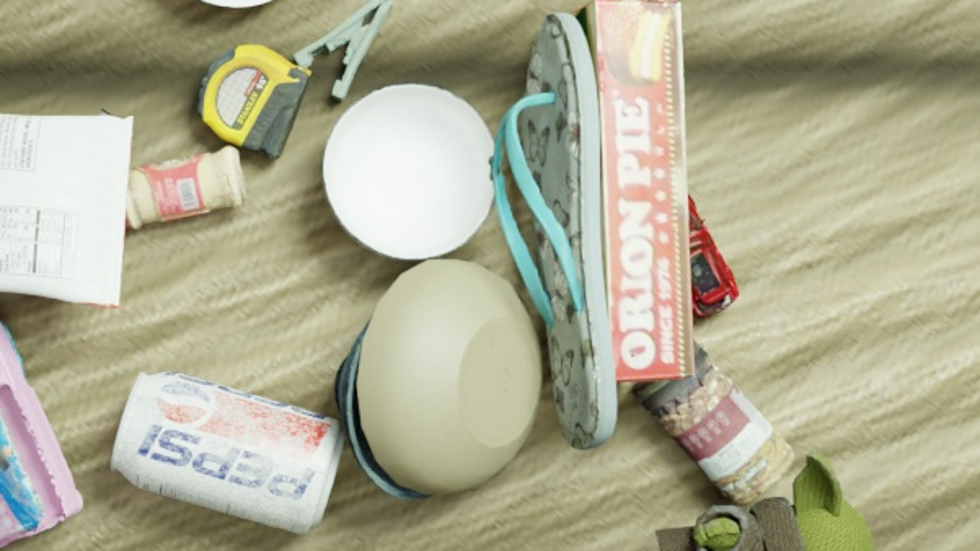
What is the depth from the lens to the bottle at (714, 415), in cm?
100.6
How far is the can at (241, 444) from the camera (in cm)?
96.4
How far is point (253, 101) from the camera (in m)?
0.957
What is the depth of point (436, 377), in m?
0.920
